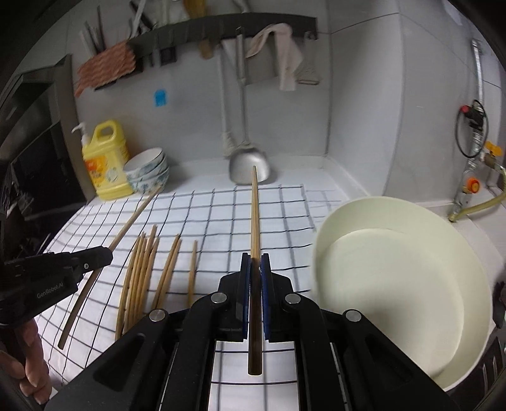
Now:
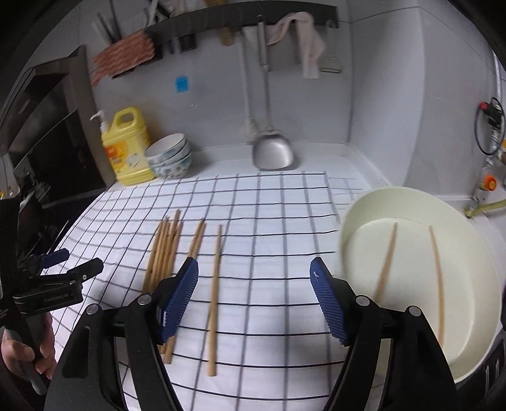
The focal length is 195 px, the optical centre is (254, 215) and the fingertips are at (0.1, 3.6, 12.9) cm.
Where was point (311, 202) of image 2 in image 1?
[288, 215]
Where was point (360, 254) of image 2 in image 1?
[338, 267]
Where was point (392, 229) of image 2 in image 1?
[372, 240]
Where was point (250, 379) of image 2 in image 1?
[229, 396]
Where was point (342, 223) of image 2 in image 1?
[317, 236]
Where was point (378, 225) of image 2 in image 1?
[357, 237]
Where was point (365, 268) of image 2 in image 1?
[345, 281]
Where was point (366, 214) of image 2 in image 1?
[343, 226]
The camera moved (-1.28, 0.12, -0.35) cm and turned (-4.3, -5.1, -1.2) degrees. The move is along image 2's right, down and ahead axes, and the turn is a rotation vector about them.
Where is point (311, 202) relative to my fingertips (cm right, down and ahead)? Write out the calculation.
In image 1: (288, 215)
Lens distortion: small
Corrected for the turn = (288, 215) rotated by (4.3, 5.1, 1.2) degrees = (306, 201)
Disparity in x = 306 − 311 = -5 px, too small to triangulate
Depth by eye ≈ 35.6 cm
Right of the camera ≈ 10.9 cm
Down from the camera ≈ -2.6 cm
From the fingertips = (right, down, depth) − fingertips = (10.9, -2.6, 35.6) − (0.1, 3.6, 12.9) = (10.8, -6.2, 22.7) cm
Between the fingers? no
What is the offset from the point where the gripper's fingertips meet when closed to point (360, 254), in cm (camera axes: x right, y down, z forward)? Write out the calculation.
In image 1: (338, 267)
Lens distortion: too large to triangulate
Depth by eye ≈ 23.4 cm
Right of the camera ≈ 14.5 cm
Down from the camera ≈ 5.4 cm
From the fingertips = (right, down, depth) − fingertips = (14.5, 5.4, 23.4) − (0.1, 3.6, 12.9) = (14.4, 1.8, 10.5) cm
Between the fingers? no
